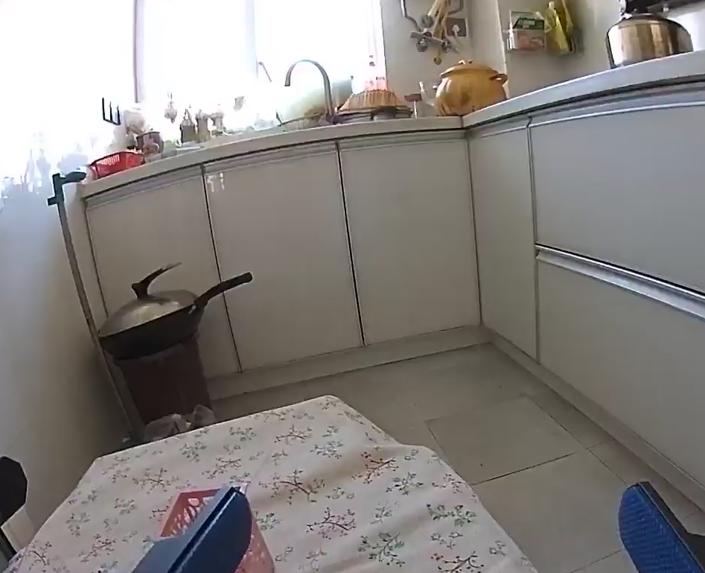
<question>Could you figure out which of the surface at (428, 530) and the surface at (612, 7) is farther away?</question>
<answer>the surface at (612, 7)</answer>
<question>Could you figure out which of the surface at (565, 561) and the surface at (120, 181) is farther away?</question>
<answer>the surface at (120, 181)</answer>
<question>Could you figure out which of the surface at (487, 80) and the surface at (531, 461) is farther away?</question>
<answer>the surface at (487, 80)</answer>
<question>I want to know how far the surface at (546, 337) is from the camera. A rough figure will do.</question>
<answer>43 inches</answer>
